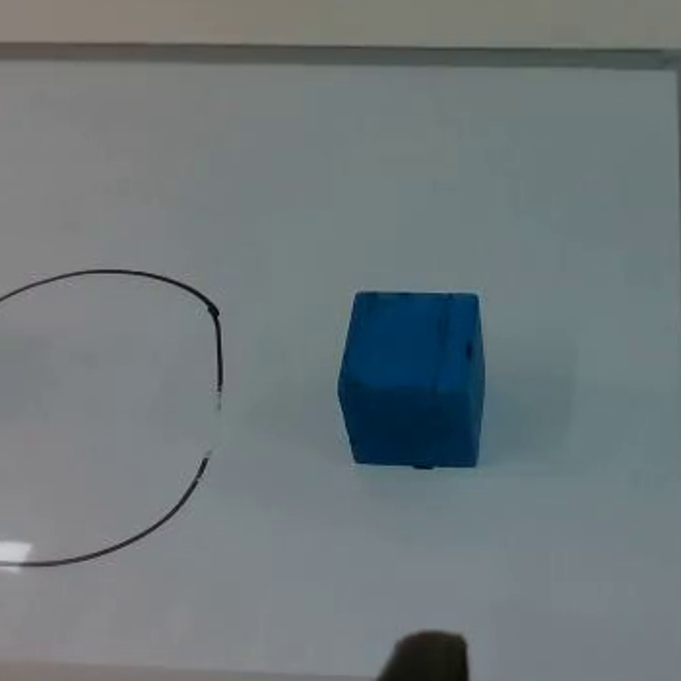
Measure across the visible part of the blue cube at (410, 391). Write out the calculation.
Real span ≈ 6.8 cm
Endpoints: (409, 466), (413, 293)
Span in pixels = √((413 − 409)² + (466 − 293)²) = 173 px
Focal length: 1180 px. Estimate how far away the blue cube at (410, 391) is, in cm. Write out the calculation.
Distance = focal length × real span ÷ span in pixels = 1180 × 6.8 ÷ 173 = 46.4 cm
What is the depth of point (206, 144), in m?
0.607
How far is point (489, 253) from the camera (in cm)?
54.6
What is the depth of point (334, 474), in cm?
47.0
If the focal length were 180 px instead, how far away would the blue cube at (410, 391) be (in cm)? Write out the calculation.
Distance = focal length × real span ÷ span in pixels = 180 × 6.8 ÷ 173 = 7.1 cm
